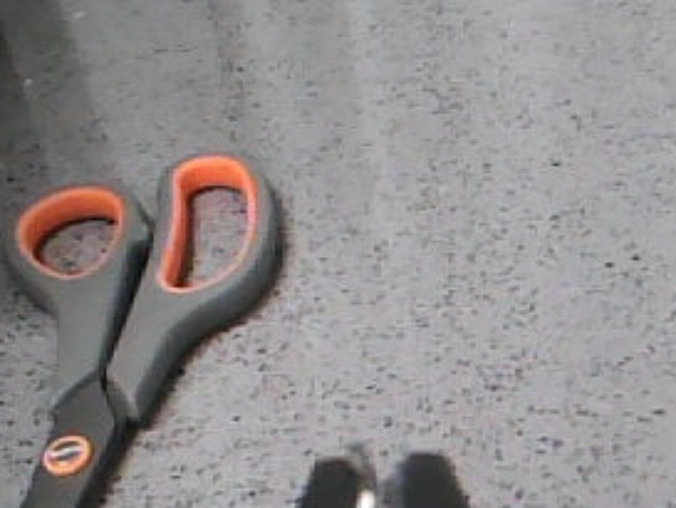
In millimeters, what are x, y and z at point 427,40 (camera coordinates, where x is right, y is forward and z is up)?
(32, 433, 77)

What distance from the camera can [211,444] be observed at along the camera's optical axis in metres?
0.29

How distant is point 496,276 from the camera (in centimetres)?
32.4

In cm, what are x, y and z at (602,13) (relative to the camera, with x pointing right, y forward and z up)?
(9.6, 43.3, 8.7)

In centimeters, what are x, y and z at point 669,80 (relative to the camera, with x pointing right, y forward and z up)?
(10.8, 39.0, 5.7)

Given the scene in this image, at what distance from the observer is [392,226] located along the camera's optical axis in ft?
1.14

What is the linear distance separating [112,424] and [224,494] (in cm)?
3.3

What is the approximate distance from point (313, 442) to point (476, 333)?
5.2cm

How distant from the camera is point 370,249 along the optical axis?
34.1 centimetres

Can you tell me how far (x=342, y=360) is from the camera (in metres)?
0.30

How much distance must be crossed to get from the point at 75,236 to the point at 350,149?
8.9cm

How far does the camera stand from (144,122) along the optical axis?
41.1cm

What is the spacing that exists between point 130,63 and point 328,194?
121 mm

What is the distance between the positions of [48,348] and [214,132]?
0.11 meters

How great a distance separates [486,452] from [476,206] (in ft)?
0.31

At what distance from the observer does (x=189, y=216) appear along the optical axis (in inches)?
14.00

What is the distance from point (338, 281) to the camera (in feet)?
1.08

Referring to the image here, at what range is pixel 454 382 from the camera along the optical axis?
0.29 meters
